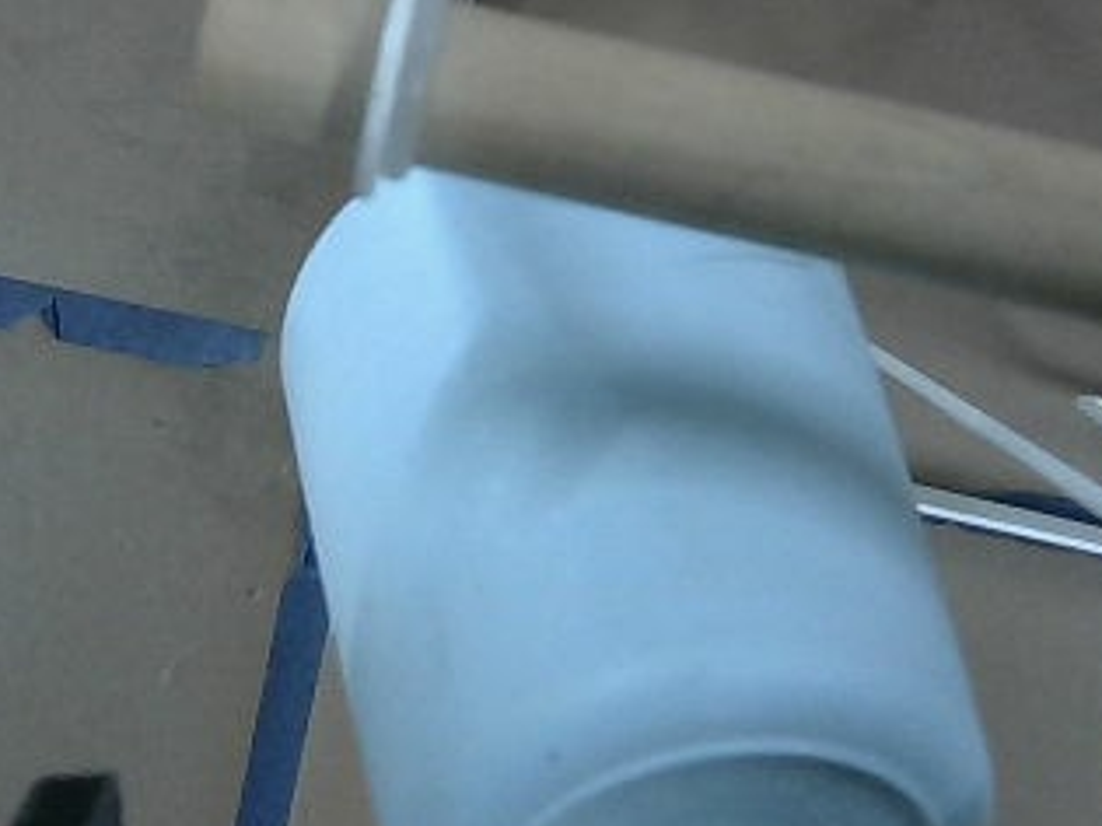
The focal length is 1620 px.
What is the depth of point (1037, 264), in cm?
12.4
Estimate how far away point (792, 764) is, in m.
0.144
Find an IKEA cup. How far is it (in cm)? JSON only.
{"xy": [673, 747], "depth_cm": 14.0}
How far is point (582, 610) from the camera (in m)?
0.146
